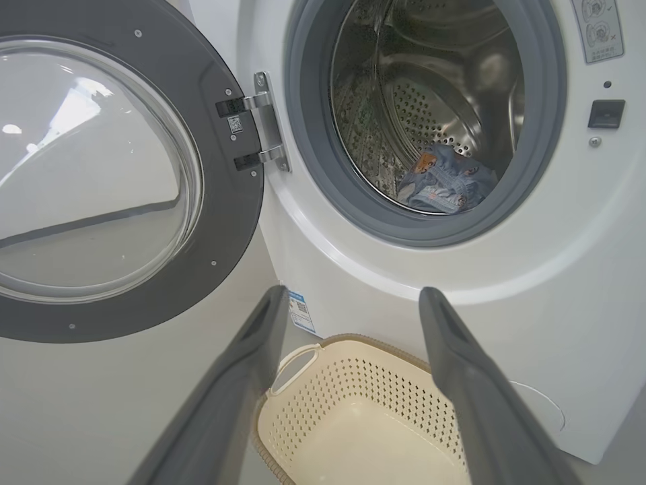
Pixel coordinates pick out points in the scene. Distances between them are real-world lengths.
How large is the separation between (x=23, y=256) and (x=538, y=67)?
1.795 ft

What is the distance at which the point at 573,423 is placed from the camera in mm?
372

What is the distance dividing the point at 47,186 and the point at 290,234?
31.6 cm

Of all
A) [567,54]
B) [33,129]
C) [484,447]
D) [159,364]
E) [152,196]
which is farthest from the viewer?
[159,364]

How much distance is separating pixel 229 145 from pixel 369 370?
407mm

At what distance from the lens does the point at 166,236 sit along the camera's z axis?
0.467 m

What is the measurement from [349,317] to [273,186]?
10.11 inches

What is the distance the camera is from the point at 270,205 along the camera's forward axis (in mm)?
572

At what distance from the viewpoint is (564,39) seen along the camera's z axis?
9.74 inches

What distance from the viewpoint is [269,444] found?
1.453 feet

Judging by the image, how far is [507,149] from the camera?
0.606 m

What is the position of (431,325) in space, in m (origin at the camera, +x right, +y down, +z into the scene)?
(0.030, 0.023, 0.089)

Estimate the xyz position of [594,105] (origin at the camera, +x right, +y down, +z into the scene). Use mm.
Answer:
(211, -108, 249)

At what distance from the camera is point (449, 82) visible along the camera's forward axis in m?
0.638

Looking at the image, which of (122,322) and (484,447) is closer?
(484,447)

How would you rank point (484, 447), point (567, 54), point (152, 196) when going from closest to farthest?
point (484, 447)
point (567, 54)
point (152, 196)

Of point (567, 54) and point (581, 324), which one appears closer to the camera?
point (567, 54)

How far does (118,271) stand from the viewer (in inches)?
17.95

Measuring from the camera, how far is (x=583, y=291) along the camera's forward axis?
0.298 meters

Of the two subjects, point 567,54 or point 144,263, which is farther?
point 144,263

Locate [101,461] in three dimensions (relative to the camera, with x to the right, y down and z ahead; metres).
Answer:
(-0.396, 0.387, 0.564)

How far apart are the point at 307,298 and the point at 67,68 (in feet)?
1.529

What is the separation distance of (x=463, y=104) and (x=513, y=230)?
1.297ft
